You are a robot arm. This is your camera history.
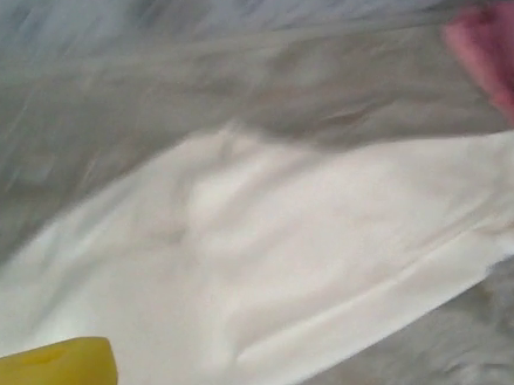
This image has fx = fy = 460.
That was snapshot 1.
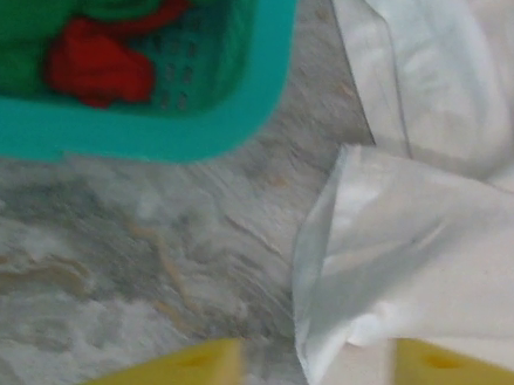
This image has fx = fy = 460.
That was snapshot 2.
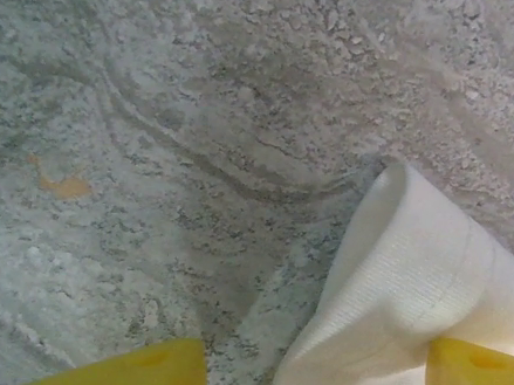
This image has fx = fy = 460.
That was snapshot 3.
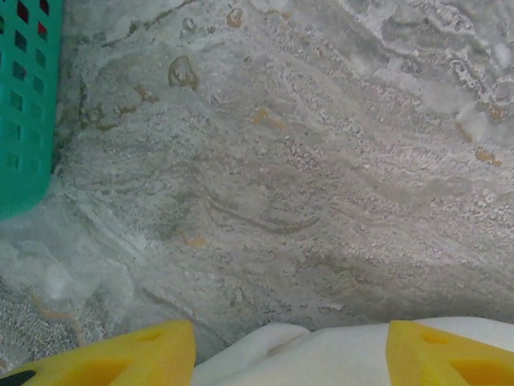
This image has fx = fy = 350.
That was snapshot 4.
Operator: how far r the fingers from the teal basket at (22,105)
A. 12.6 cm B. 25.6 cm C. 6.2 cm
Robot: A
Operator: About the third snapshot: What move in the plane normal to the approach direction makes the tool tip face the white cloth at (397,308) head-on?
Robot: 1.6 cm to the right and 1.3 cm up.
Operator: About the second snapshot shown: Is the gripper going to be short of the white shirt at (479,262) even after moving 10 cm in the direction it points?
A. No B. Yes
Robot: B
